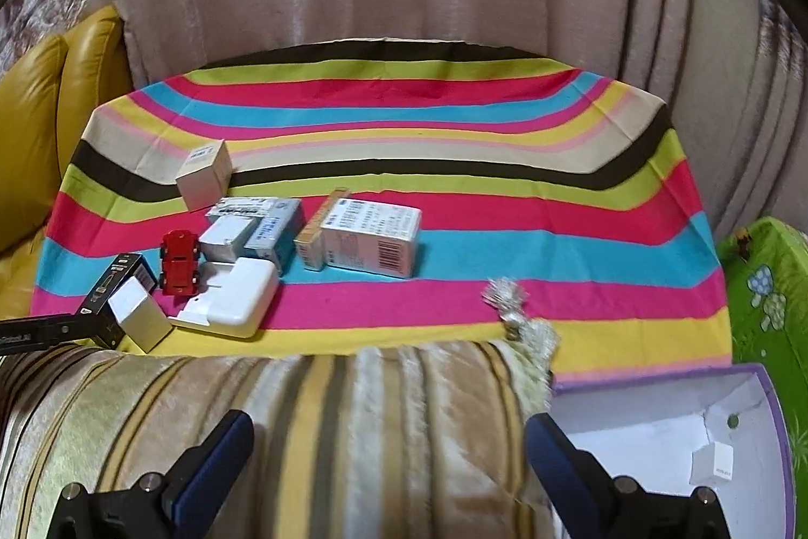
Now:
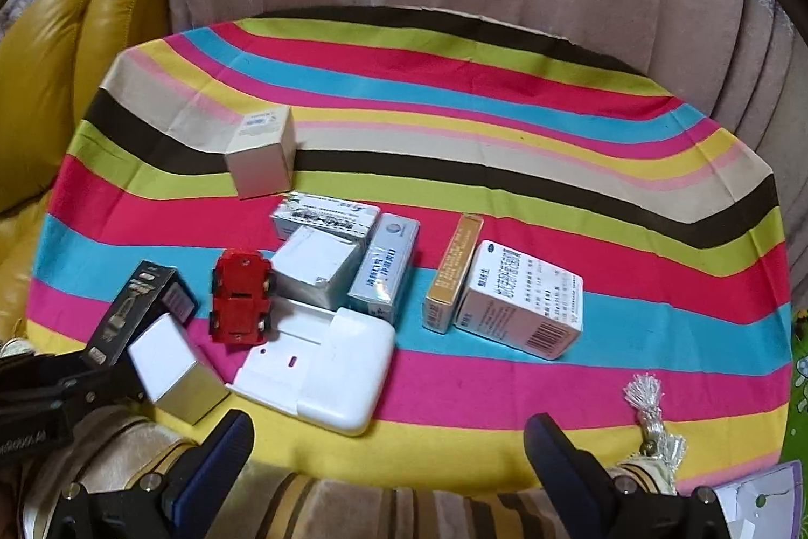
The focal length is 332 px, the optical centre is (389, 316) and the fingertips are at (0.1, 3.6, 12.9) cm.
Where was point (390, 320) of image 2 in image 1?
[274, 261]
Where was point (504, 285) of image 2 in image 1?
[346, 221]
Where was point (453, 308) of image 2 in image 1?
[319, 248]
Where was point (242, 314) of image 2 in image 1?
[181, 272]
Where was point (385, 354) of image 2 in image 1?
[265, 281]
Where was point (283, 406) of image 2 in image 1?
[202, 327]
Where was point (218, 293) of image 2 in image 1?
[165, 258]
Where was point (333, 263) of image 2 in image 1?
[237, 231]
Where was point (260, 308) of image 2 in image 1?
[193, 267]
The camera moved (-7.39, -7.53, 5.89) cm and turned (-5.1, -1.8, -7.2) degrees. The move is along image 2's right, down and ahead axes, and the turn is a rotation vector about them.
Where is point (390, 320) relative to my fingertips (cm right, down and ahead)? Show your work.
Same point in image 1: (274, 261)
Lens distortion: small
With the camera's turn undone = (274, 261) rotated by (5.1, 1.8, 7.2) degrees = (293, 217)
Shift in y = 217 - 320 = -103 px
Pixels from centre = 217 - 316 = -99 px
Depth = (focal length * move down - pixels from centre * move ahead) / shift = (332 * (-7.53) - (-99) * 5.89) / (-103) = (-2499.96 - (-583.11)) / (-103) = -1916.85 / (-103) = 18.6 cm
Right of the camera = (x - centre x) * depth / focal length = (390 - 389) * 18.6 / 332 = 0.1 cm
Down from the camera = (y - centre y) * depth / focal length = (320 - 316) * 18.6 / 332 = 0.2 cm
Offset = (right, down, depth) - fingertips = (0.1, 0.2, 18.6) - (0.1, 3.6, 12.9) = (0.0, -3.4, 5.7) cm
Is that point where the fingertips would close? no
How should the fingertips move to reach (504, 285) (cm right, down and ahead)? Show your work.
Same point in image 1: (346, 221)
Lens distortion: small
With the camera's turn undone = (346, 221) rotated by (5.1, 1.8, 7.2) degrees = (370, 184)
Shift in x = 370 - 504 = -134 px
Pixels from centre = 370 - 389 = -19 px
Depth = (focal length * move right - pixels from centre * move ahead) / shift = (332 * (-7.39) - (-19) * 5.89) / (-134) = (-2453.48 - (-111.91)) / (-134) = -2341.57 / (-134) = 17.5 cm
Right of the camera: about 6.3 cm
Down from the camera: about -1.7 cm
Offset = (right, down, depth) - fingertips = (6.3, -1.7, 17.5) - (0.1, 3.6, 12.9) = (6.2, -5.3, 4.6) cm
Is that point where the fingertips would close? no
